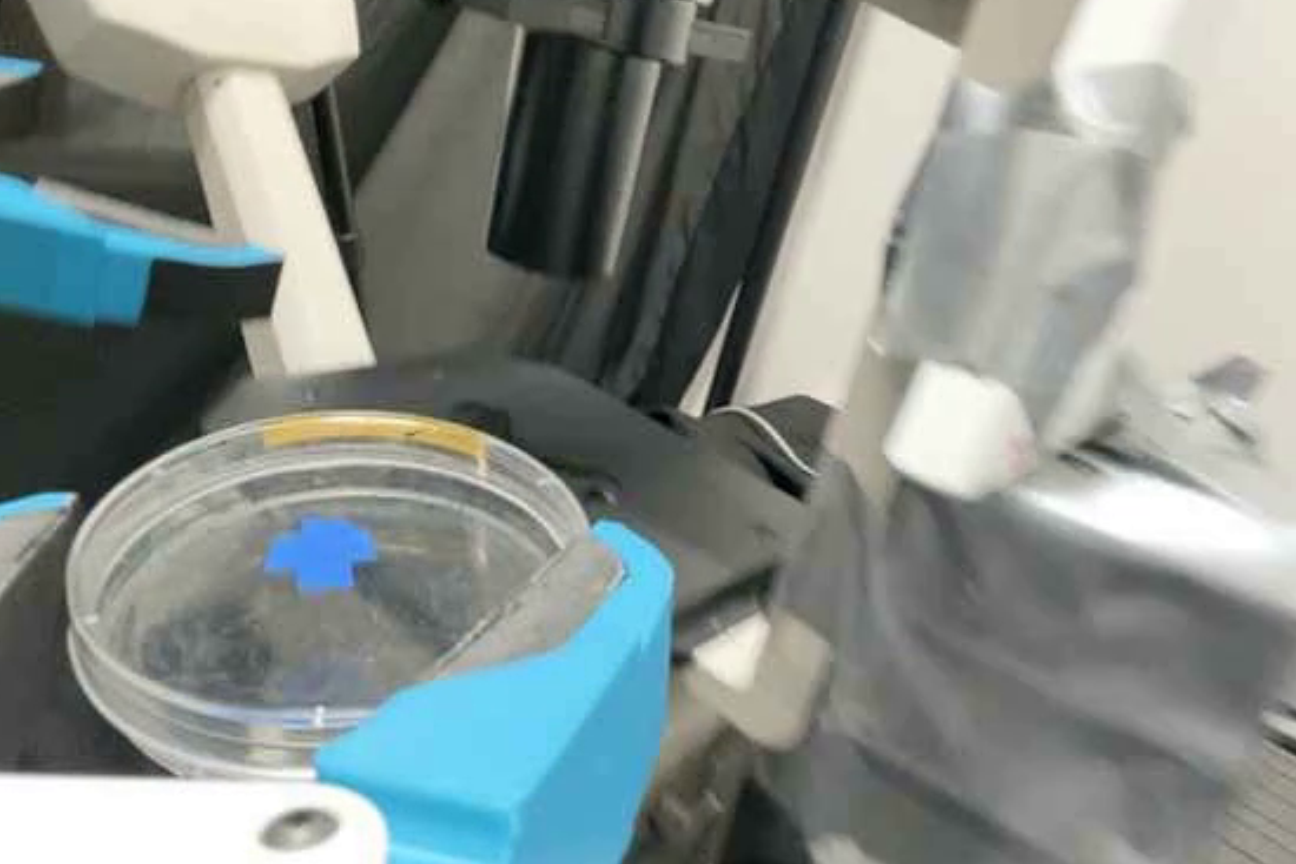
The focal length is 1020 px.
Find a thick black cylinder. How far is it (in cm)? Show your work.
Pixel: (583, 100)
Edges: (544, 271), (594, 48)
Span in pixels = √((594 - 544)² + (271 - 48)²) = 229 px
Physical span ≈ 6.9 cm
Distance = focal length × physical span / span in pixels = 1020 × 6.9 / 229 = 30.7 cm
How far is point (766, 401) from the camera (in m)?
1.22
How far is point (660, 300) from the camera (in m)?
1.28
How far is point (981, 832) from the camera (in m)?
0.25
